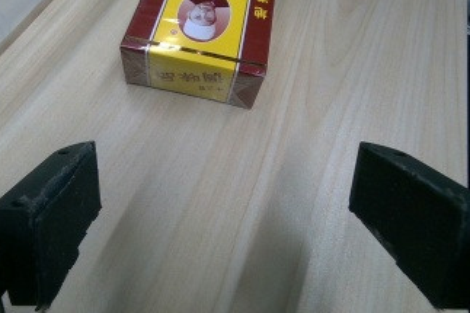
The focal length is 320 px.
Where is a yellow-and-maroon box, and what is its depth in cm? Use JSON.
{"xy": [194, 45], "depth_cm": 12.5}
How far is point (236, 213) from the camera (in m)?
0.121
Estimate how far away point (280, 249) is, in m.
0.116
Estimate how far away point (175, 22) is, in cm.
12.9
